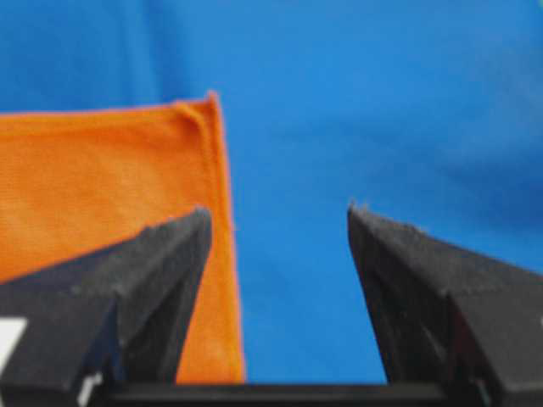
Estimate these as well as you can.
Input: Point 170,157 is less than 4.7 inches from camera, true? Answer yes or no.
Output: No.
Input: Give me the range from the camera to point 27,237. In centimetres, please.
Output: Estimated at 25.4 centimetres.
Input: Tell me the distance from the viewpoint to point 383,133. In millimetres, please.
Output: Roughly 294 millimetres.
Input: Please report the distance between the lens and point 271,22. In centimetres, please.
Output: Roughly 31.1 centimetres from the viewpoint.
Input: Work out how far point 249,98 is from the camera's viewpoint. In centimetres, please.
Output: About 29.4 centimetres from the camera.
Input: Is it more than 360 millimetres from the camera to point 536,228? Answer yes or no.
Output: No.
